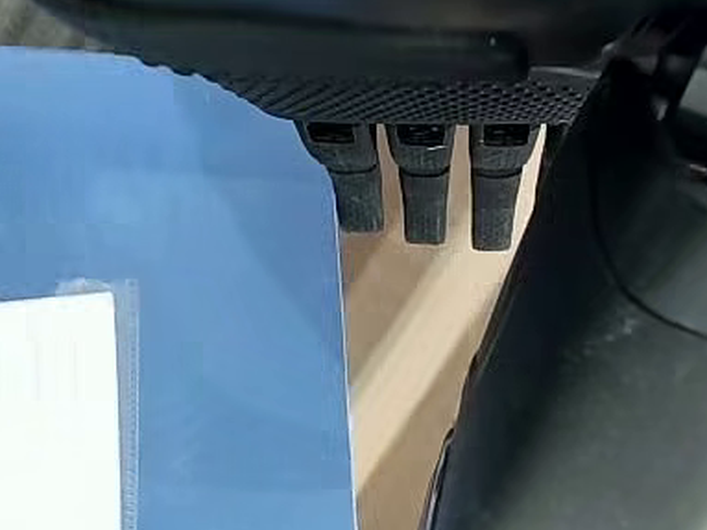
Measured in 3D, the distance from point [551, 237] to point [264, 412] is 0.146 meters.
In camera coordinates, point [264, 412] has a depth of 0.195 meters.
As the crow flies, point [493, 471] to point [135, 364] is 0.138 meters.
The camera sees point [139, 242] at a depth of 0.203 meters.
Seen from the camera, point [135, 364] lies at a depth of 0.196 meters.
